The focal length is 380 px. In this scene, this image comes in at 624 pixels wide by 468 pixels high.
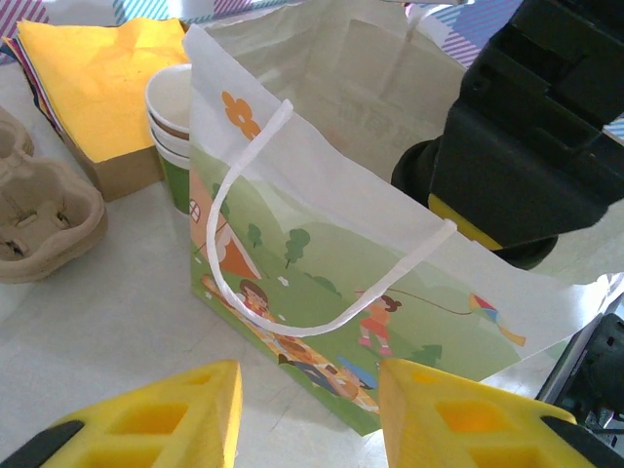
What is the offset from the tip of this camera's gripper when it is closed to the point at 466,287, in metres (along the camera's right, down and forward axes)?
(0.060, -0.016, 0.052)

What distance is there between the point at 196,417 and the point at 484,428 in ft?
0.170

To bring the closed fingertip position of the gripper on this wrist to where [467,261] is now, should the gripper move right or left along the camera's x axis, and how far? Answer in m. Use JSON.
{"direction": "right", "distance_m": 0.057}

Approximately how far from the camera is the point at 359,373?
25.3cm

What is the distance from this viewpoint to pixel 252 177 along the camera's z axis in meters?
0.177

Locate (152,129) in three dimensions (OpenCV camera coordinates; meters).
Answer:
(-0.131, -0.090, 0.323)

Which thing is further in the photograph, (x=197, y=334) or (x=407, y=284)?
(x=197, y=334)

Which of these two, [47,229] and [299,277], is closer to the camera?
[299,277]

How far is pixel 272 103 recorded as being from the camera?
5.68 inches

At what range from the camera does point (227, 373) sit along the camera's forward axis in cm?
8.0

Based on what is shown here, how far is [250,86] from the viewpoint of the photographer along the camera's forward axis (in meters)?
0.147

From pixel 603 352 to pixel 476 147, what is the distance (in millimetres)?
435

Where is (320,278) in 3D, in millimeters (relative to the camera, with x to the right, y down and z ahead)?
(7, 22, 195)

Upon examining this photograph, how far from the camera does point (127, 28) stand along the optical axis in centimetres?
47.8

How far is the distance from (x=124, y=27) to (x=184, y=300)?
0.362 metres

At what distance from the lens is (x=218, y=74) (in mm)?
156

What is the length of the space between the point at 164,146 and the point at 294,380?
0.776 ft

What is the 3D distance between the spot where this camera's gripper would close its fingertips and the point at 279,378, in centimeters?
27.2

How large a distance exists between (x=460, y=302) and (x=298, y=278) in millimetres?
87

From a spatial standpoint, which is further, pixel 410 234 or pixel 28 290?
pixel 28 290

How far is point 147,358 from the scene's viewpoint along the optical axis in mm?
332

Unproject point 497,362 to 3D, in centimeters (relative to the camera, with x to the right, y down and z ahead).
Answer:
(8.3, 5.5, 16.4)

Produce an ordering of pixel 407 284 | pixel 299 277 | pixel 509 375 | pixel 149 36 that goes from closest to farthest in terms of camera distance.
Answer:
pixel 407 284 < pixel 299 277 < pixel 509 375 < pixel 149 36

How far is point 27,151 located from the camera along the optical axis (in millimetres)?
364

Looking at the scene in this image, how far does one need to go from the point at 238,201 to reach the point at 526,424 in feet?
0.524

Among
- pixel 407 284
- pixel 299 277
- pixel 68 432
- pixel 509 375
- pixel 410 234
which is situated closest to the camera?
pixel 68 432

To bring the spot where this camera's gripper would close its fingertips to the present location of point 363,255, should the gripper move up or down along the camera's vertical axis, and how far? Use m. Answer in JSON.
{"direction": "up", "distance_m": 0.026}
